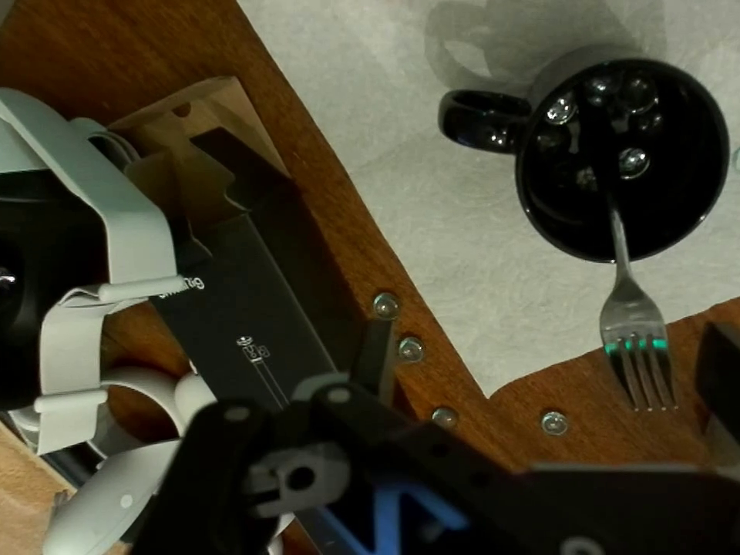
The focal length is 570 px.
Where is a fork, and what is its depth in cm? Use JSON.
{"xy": [630, 313], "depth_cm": 22.0}
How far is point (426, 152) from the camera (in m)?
0.326
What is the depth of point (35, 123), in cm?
28.7
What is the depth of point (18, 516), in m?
0.511
